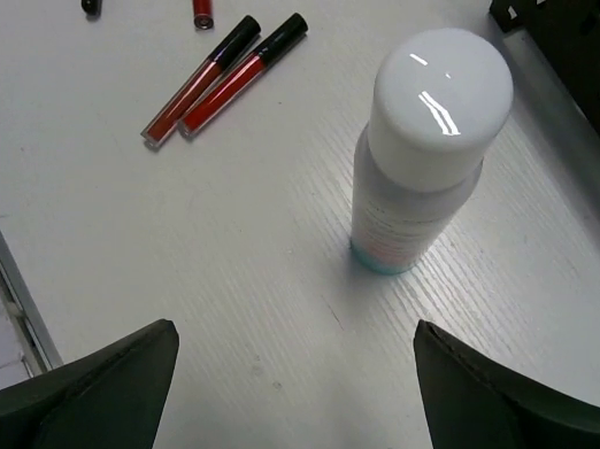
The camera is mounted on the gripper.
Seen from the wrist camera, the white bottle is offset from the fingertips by 4cm to the right.
